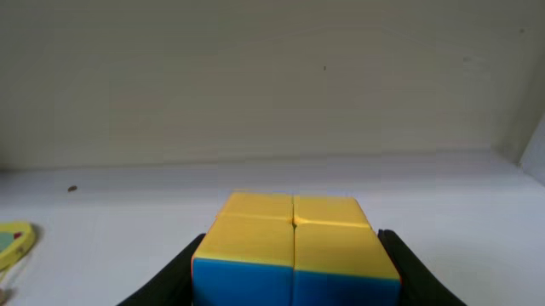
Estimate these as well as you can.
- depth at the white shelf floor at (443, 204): 230 millimetres
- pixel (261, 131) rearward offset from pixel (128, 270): 90 millimetres
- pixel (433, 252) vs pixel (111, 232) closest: pixel (433, 252)
